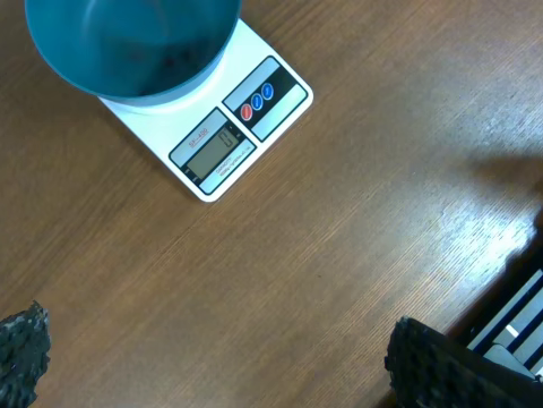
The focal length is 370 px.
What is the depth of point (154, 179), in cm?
37.0
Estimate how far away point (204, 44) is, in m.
0.339
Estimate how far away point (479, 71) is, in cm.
37.5
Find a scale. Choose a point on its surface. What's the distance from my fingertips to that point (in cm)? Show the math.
Where the fingertips would meet: pixel (221, 335), depth ≈ 9.5 cm
Scale: pixel (209, 130), depth ≈ 35.3 cm
Ahead = object depth - fingertip depth = 35.3 - 9.5 = 25.8 cm
Right of the fingertips ≈ -1.4 cm
Down from the fingertips ≈ -10.4 cm
Total distance = √(ahead² + right² + down²) = √(25.8² + (-1.4)² + (-10.4)²) = 27.9 cm
